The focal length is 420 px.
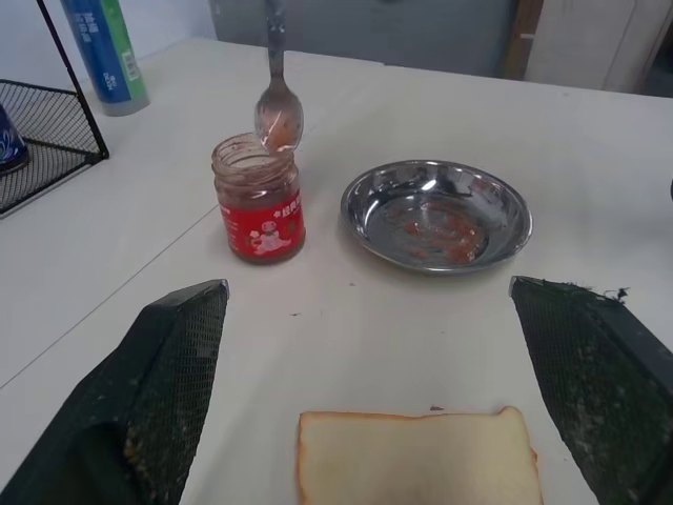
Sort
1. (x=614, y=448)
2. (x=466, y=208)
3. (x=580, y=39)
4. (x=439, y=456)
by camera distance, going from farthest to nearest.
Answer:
(x=580, y=39) > (x=466, y=208) > (x=439, y=456) > (x=614, y=448)

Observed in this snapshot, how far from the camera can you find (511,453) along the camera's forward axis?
0.621 feet

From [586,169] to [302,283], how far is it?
296 millimetres

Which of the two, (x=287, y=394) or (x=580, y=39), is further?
(x=580, y=39)

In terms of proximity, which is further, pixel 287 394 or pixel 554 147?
pixel 554 147

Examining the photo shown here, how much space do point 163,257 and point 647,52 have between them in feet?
3.075

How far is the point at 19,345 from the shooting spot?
0.257 m

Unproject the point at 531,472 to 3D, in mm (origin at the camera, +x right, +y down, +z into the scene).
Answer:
(87, 98, 183)

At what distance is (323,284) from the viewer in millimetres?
289

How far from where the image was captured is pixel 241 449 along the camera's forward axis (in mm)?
203

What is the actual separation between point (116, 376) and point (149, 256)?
27.8cm

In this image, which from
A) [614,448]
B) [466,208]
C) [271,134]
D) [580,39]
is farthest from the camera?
[580,39]

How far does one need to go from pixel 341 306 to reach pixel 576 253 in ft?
0.595

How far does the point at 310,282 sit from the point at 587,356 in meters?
0.228

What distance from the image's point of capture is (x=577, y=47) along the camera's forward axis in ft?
2.614

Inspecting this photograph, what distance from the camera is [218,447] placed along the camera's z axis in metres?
0.204

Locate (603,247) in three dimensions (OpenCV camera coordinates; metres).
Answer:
(0.200, -0.005, 0.309)

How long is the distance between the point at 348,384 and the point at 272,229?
0.377 feet

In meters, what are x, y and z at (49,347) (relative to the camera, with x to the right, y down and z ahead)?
(-0.178, 0.058, 0.255)

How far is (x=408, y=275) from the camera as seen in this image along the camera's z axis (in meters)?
0.293

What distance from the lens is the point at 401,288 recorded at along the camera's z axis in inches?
11.16

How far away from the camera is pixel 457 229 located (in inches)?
12.84
